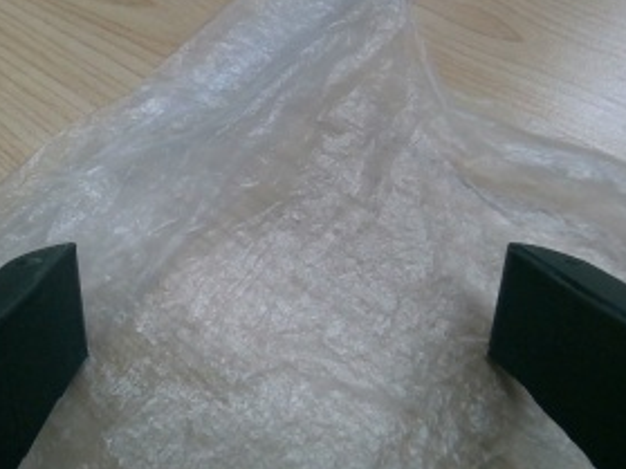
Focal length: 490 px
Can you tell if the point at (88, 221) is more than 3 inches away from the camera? Yes
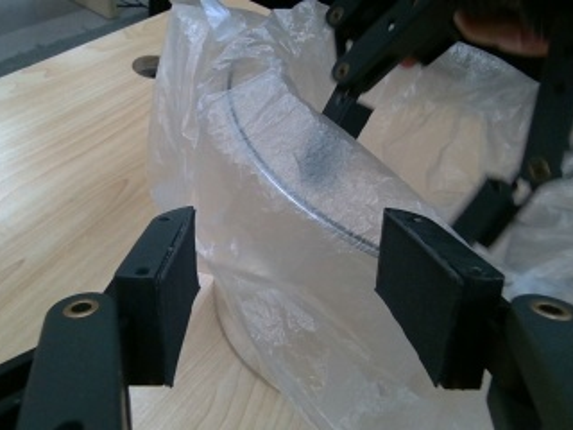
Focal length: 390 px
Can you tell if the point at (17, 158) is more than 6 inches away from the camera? Yes
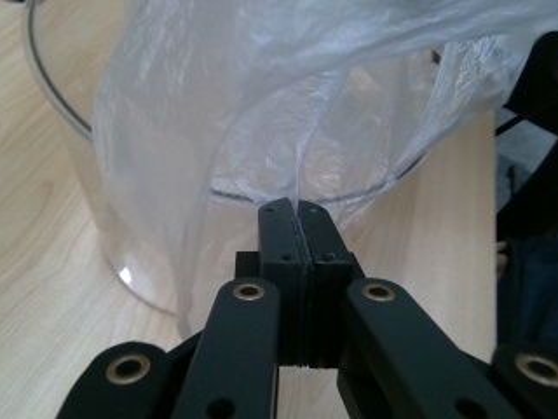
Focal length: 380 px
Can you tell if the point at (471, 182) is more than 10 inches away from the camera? Yes
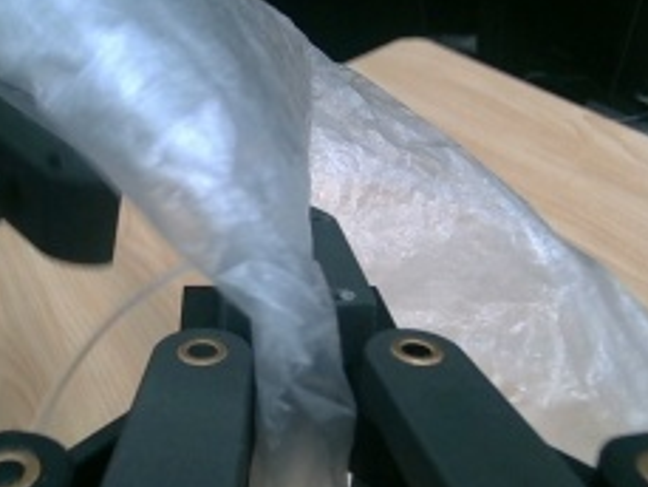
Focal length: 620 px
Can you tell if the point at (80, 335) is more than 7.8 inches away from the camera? Yes
